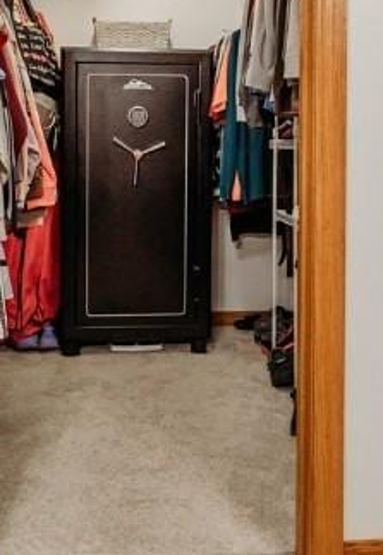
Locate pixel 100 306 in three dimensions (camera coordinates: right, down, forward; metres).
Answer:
(-0.44, 0.13, 3.64)

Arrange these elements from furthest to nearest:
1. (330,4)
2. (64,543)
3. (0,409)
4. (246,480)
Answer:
1. (0,409)
2. (246,480)
3. (64,543)
4. (330,4)

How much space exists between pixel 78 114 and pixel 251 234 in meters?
1.21

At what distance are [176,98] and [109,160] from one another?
441 mm

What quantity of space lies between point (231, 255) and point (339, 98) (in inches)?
105

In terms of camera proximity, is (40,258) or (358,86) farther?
(40,258)

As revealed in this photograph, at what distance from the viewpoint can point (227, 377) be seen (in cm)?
334

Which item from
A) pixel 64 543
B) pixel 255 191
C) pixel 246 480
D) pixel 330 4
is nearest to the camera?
pixel 330 4

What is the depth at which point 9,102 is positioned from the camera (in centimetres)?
234

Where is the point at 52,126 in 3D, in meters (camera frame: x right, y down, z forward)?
(-0.68, -0.74, 3.55)

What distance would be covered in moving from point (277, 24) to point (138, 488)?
1452 mm

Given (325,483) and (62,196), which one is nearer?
(325,483)

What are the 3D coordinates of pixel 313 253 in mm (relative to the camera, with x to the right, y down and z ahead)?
(274, -59, 1698)

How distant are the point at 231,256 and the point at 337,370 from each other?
2.59 metres

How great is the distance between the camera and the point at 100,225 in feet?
11.7

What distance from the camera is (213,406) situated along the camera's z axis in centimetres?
297

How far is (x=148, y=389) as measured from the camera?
3.17 m

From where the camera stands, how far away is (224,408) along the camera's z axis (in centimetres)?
295

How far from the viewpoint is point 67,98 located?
342 centimetres

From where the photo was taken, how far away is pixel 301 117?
166 centimetres

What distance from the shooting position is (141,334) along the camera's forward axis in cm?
368

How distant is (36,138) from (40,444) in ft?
3.39

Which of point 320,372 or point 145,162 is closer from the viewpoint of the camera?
point 320,372
